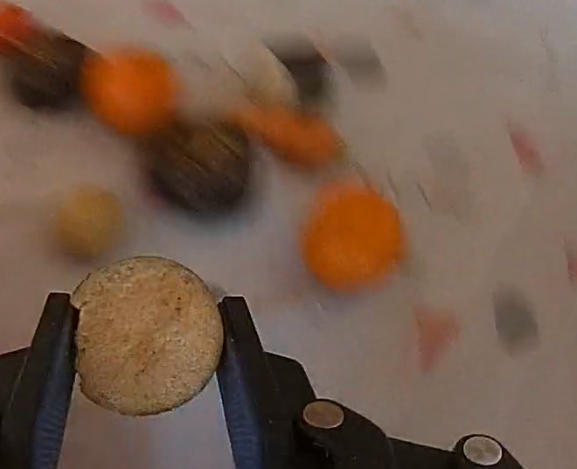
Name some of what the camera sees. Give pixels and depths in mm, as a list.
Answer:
- patterned desk [454, 15]: 373 mm
- small round tan rough-skinned fruit [149, 336]: 102 mm

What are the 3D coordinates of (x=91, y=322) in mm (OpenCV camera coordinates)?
(-38, 18, 101)

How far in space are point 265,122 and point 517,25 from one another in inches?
11.02

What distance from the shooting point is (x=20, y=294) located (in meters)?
0.172

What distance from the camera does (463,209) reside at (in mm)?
267

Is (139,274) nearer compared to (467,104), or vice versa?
(139,274)

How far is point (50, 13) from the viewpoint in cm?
25.3

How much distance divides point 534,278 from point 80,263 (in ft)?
0.705

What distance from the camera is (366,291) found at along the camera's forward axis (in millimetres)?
222

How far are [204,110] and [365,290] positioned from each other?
11.3cm

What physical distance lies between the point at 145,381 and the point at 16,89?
0.174 meters

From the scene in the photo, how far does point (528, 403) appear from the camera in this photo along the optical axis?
216 mm

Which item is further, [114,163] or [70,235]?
[114,163]

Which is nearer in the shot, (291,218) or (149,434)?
(149,434)

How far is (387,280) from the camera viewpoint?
0.749 feet

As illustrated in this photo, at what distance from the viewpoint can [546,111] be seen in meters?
0.348

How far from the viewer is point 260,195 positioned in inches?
9.10

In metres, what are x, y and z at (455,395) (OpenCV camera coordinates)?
(0.071, 0.065, 0.206)
